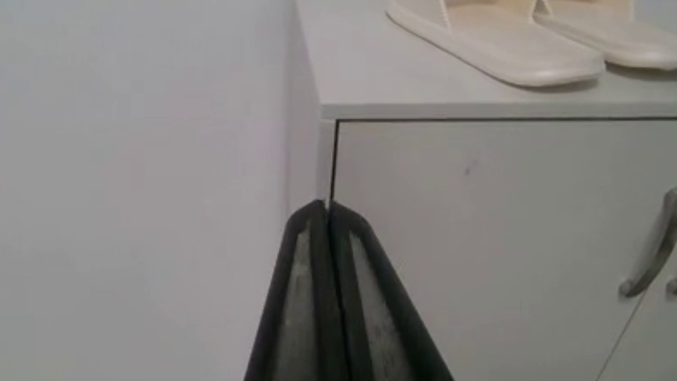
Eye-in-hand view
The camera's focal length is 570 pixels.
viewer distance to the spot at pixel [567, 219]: 33.8cm
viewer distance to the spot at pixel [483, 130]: 29.7cm
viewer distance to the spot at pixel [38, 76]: 47.4cm
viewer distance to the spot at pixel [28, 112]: 48.7cm
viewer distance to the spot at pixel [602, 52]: 31.7cm
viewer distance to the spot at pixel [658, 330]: 40.6cm
